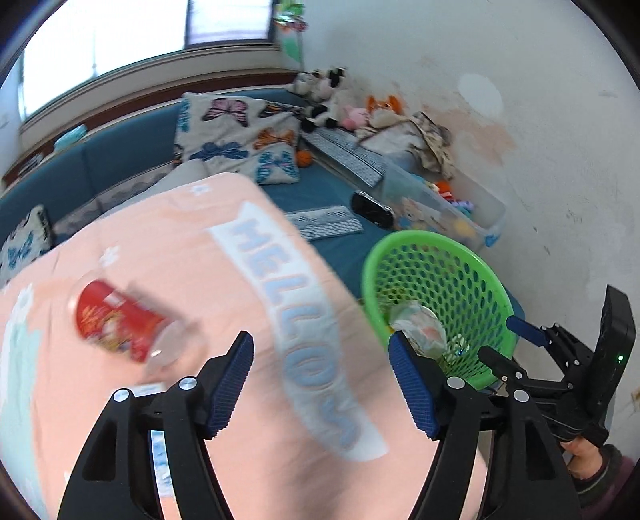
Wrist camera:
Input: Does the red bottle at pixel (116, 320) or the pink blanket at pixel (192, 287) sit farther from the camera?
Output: pink blanket
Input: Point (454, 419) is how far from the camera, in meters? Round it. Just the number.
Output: 0.06
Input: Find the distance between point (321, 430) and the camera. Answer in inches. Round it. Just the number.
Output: 8
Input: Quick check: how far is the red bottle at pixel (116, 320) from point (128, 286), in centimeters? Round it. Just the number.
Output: 12
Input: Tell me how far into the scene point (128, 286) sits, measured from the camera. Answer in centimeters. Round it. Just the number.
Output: 26
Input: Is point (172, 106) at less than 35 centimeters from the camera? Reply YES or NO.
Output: NO.
